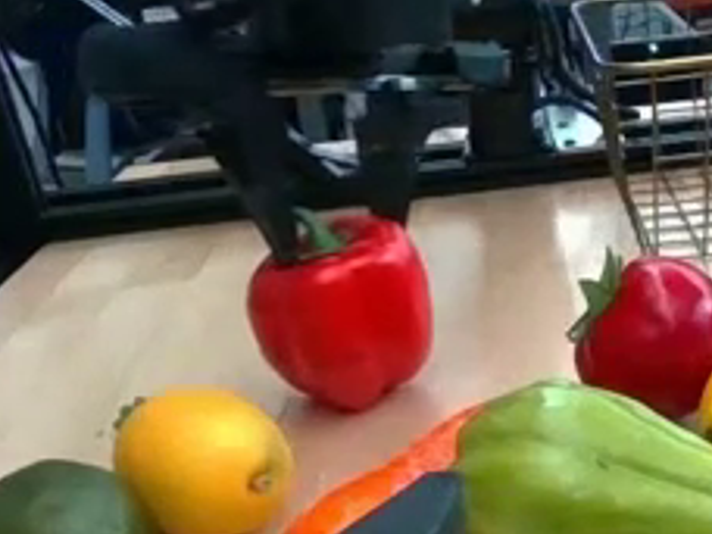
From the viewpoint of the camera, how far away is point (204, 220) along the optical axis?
2.607 feet

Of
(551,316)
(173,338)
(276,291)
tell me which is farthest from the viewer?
(173,338)

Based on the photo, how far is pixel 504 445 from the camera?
0.337m

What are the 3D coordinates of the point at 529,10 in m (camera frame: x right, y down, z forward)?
(0.118, -0.172, 0.691)

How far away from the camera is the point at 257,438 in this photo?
0.391 metres

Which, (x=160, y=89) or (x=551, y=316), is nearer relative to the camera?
(x=160, y=89)

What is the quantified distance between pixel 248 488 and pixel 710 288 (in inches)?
7.98

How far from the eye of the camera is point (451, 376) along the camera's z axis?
1.626 ft

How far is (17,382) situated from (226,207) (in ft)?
0.801

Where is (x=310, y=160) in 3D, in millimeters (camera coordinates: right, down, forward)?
(-18, -47, 479)

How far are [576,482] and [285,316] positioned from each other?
181 millimetres

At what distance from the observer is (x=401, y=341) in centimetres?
46.8

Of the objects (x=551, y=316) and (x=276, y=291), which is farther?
(x=551, y=316)

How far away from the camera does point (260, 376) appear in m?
0.535

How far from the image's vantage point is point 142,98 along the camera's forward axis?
1.398 ft

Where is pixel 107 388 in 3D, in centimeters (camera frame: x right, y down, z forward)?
(-12.5, 6.4, 55.7)

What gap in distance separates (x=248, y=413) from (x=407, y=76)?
18.1 cm

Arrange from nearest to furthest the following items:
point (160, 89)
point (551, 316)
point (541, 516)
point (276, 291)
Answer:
point (541, 516), point (160, 89), point (276, 291), point (551, 316)

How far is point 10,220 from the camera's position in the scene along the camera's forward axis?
79.2cm

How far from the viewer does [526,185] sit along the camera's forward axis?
75.5cm

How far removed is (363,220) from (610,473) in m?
0.203

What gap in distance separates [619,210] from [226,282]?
0.260 meters
